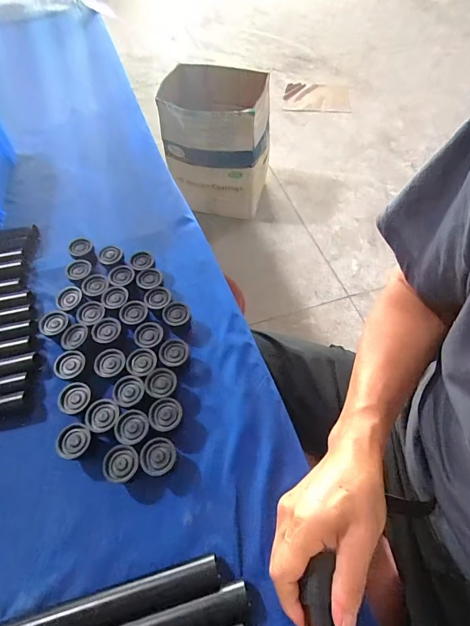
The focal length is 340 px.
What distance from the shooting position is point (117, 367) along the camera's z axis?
0.397 meters

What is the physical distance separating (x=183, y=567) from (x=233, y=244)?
120.3cm

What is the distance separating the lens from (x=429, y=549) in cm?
38.8

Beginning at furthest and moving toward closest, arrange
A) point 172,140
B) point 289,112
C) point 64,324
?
point 289,112, point 172,140, point 64,324

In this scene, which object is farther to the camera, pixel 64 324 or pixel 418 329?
pixel 64 324

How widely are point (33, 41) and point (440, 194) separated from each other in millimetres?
1230

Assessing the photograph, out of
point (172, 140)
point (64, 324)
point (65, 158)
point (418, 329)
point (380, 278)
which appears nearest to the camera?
point (418, 329)

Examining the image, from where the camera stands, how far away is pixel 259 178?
4.342 ft

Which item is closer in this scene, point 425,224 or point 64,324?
point 425,224

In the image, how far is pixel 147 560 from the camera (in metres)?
0.322

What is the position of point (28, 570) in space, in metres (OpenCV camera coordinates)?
(-0.194, 0.242, 0.320)

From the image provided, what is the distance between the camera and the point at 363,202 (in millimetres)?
1529

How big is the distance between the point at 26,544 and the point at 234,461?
0.217m

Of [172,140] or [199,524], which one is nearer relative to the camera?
[199,524]

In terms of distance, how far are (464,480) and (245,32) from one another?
8.623 feet

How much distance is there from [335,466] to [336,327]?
97.0 centimetres

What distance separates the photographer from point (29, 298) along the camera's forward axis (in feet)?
1.533

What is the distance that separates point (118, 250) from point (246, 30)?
2.346 meters

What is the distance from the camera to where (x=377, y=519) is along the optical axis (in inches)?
10.66

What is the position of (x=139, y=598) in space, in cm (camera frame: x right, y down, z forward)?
(-8.3, 24.8, 29.4)

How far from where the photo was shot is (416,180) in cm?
31.1

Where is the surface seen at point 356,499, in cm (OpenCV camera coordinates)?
(9.7, 14.8, 27.1)

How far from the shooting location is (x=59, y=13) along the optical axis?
93.7 centimetres
